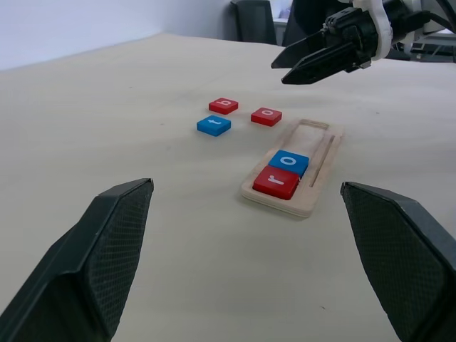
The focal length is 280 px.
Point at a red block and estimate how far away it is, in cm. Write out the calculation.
Location: (279, 183)
Opposite edges: (258, 176), (295, 188)
Span in pixels = √((295 - 258)² + (188 - 176)²) = 39 px
Actual span ≈ 3.3 cm
Distance = focal length × actual span / span in pixels = 280 × 3.3 / 39 = 23.7 cm
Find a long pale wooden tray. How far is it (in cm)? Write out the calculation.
Location: (320, 147)
Opposite edges: (269, 151), (327, 177)
Span in pixels = √((327 - 269)² + (177 - 151)²) = 64 px
Actual span ≈ 6.5 cm
Distance = focal length × actual span / span in pixels = 280 × 6.5 / 64 = 28.4 cm
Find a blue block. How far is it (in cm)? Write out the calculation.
Location: (212, 125)
Opposite edges: (200, 121), (227, 130)
Span in pixels = √((227 - 200)² + (130 - 121)²) = 28 px
Actual span ≈ 3.5 cm
Distance = focal length × actual span / span in pixels = 280 × 3.5 / 28 = 35.0 cm
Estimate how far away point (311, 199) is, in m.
0.234
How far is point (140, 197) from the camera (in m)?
0.091
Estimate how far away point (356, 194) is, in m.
0.092
